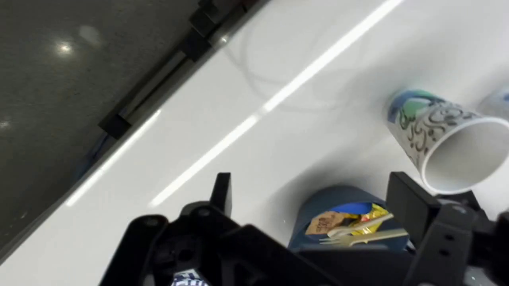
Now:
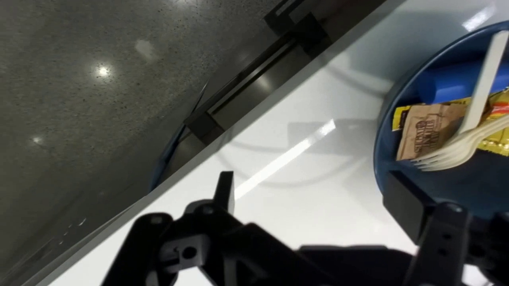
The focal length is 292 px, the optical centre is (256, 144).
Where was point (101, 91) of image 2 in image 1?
[52, 79]
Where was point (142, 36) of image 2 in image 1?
[86, 22]
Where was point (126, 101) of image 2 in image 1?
[79, 87]
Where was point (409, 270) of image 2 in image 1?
on the gripper
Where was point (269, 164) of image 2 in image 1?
[159, 161]
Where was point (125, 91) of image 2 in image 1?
[76, 77]
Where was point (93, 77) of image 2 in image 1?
[41, 66]
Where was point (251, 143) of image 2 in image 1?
[139, 146]
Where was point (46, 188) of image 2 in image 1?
[12, 176]
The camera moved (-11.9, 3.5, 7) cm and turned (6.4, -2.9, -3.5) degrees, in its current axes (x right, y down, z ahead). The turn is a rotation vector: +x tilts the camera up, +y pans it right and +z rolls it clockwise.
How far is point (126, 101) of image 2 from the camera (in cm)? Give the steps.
Match in image 1: (79, 87)
Lens distortion: small
Without the rotation = (79, 87) rotated by (-6.4, 2.9, 3.5) degrees = (104, 112)
Parallax in x = 104 - 126 = -22 px
Pixels from centre = 104 - 256 = -152 px
Depth = (focal length · move right - pixels from centre · move ahead) / parallax = (292 · (-11.9) - (-152) · 7) / (-22) = (-3474.8 - (-1064)) / (-22) = -2410.8 / (-22) = 109.6 cm
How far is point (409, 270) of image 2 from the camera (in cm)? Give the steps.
Match in image 1: it moves with the camera, so can't triangulate
Depth ≈ 7.6 cm
